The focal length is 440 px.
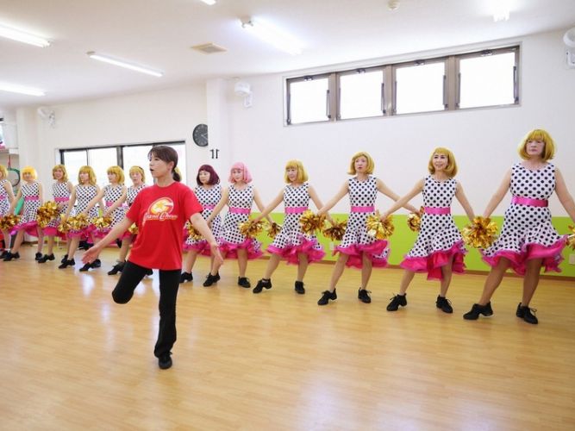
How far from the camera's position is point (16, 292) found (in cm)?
564

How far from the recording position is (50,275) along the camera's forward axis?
6.76 m

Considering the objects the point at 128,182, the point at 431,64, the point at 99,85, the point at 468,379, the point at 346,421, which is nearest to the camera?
the point at 346,421

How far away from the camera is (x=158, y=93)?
9409 mm

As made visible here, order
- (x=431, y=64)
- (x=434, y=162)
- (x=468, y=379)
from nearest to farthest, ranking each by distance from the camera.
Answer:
(x=468, y=379)
(x=434, y=162)
(x=431, y=64)

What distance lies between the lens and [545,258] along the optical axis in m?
4.03

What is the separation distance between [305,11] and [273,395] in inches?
170

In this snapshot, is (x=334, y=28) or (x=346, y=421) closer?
(x=346, y=421)

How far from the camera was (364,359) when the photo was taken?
334 cm

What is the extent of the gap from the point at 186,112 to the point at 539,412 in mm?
8201

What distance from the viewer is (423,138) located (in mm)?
6927

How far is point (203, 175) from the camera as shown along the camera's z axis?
240 inches

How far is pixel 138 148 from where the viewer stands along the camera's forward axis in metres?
10.0

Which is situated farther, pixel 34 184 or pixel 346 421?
pixel 34 184

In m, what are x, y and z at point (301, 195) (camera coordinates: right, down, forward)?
(0.17, -0.25, 5.35)

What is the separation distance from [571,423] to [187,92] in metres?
8.46

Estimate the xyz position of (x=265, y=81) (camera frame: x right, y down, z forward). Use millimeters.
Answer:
(-406, -2516, 8183)

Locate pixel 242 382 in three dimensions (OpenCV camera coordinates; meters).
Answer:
(-0.30, 1.13, 2.94)

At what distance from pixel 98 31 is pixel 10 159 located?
305 inches

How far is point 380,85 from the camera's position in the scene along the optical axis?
7.33 meters

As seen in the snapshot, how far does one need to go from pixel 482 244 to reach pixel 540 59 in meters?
3.52

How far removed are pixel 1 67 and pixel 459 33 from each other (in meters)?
7.36

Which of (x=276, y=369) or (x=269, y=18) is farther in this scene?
(x=269, y=18)
